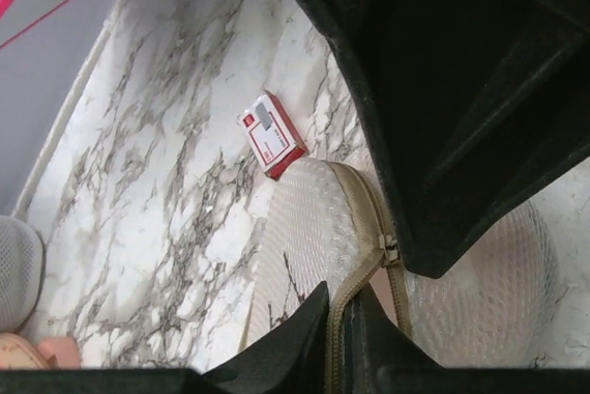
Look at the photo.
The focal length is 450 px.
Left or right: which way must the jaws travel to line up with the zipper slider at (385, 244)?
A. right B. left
A. right
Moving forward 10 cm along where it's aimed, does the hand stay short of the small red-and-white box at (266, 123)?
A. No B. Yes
B. Yes
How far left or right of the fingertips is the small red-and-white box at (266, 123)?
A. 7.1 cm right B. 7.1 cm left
B. 7.1 cm left
